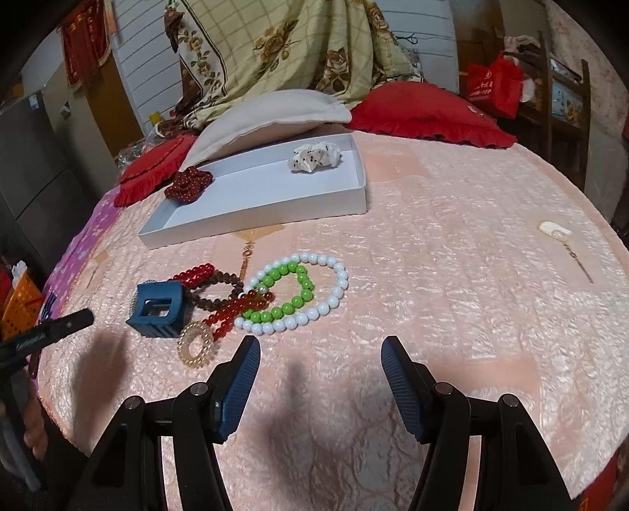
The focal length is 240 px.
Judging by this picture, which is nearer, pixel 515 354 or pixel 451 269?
pixel 515 354

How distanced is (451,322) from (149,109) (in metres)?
1.60

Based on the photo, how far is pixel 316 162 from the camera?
331mm

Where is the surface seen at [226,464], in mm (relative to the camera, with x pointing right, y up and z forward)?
(-62, -127, 122)

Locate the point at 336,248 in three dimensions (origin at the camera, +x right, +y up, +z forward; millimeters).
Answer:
(19, 30, 233)

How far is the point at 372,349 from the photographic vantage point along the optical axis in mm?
162

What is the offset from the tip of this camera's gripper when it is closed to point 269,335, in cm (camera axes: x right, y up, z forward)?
(-3.8, -0.7, 5.6)

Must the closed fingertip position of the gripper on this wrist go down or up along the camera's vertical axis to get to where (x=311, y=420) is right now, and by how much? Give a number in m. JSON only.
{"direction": "down", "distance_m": 0.054}

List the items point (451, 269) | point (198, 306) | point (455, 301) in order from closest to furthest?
point (455, 301) → point (451, 269) → point (198, 306)

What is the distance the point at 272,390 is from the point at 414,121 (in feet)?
1.72

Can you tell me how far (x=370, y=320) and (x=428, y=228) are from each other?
0.12 meters

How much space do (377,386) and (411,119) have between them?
1.635ft

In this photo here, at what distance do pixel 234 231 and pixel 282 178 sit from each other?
0.13 m

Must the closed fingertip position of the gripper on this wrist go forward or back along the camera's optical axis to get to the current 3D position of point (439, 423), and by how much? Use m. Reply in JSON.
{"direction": "back", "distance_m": 0.070}

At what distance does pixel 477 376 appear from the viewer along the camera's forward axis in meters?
0.13

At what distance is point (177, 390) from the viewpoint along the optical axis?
0.16 m

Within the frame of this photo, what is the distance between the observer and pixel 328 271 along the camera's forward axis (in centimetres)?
21.9

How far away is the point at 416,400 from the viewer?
0.07m

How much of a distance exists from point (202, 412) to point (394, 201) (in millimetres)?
276

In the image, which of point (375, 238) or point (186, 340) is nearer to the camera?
point (186, 340)

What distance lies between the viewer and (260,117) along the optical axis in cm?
42.4

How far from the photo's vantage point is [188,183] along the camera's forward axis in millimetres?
372

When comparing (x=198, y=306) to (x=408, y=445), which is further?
(x=198, y=306)

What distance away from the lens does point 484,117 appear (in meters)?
0.34

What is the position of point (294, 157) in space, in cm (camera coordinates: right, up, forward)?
(-3.3, 18.3, 33.1)

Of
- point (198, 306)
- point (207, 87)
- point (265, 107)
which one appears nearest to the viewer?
point (198, 306)

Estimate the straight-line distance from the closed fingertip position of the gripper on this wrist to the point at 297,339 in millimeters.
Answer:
53
